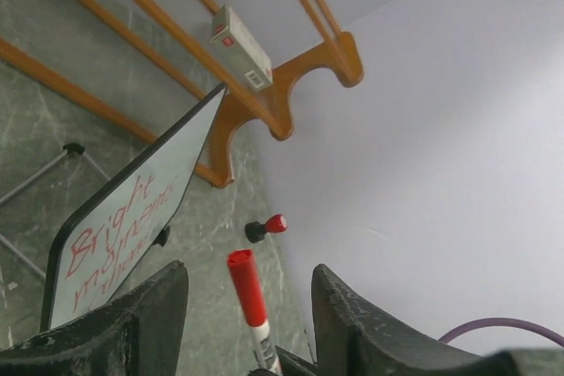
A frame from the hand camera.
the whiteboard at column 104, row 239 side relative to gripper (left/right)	Left
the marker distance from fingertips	16 mm
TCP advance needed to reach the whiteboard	95 mm
